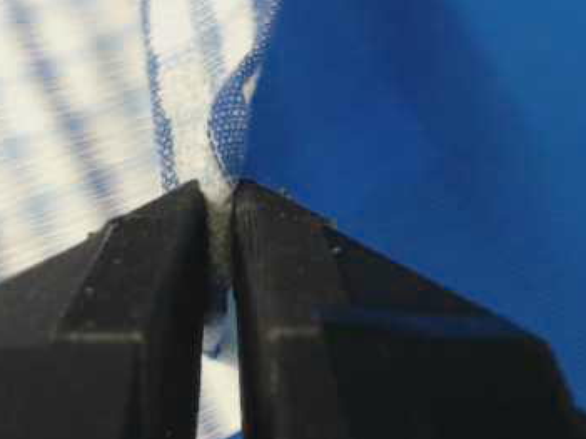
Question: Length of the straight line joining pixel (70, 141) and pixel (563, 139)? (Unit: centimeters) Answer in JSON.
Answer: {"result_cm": 9}

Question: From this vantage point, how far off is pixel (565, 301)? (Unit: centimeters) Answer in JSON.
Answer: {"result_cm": 20}

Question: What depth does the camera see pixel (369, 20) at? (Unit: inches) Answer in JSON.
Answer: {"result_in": 9}

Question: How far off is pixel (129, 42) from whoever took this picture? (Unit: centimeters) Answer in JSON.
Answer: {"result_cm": 21}

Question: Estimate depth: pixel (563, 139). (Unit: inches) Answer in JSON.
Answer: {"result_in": 8}

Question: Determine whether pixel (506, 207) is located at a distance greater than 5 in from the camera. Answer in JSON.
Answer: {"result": true}

